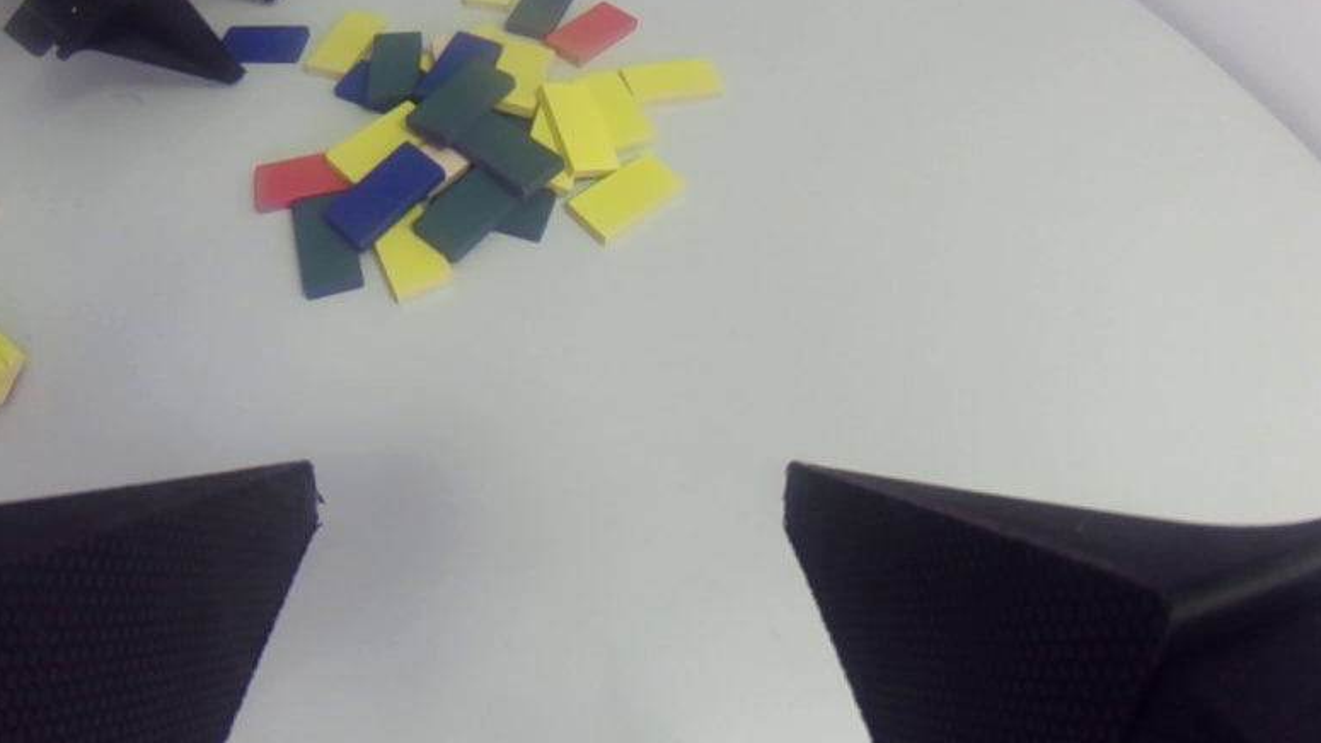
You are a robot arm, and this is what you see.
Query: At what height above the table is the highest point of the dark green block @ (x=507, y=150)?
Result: 1.9 centimeters.
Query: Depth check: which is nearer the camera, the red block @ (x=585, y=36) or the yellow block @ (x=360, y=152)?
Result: The yellow block.
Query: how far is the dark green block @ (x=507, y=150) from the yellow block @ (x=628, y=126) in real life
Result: 5.5 centimeters.
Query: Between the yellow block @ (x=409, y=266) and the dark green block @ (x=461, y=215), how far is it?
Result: 2.6 centimeters.
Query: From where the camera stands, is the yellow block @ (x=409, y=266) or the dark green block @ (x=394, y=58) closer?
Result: The yellow block.
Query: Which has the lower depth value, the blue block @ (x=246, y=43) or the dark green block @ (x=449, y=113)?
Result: The dark green block.
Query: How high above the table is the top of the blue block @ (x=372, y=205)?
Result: 1.6 centimeters.
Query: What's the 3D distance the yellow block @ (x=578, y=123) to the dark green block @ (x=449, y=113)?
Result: 5.0 centimeters.
